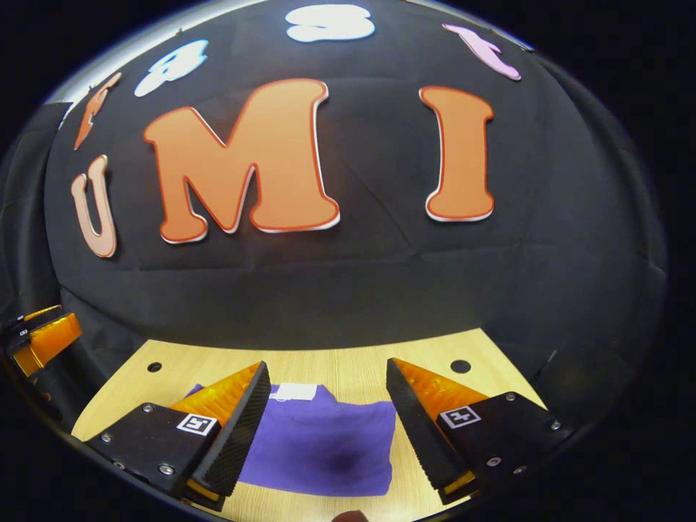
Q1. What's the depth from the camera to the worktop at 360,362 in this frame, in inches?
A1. Approx. 21.3 in

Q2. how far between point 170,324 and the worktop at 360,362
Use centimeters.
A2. Approx. 53.9 cm

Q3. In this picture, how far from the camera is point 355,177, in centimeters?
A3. Approx. 37.2 cm

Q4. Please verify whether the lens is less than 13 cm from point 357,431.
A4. No

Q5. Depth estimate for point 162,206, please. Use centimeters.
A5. Approx. 33.7 cm

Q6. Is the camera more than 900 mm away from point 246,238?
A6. No

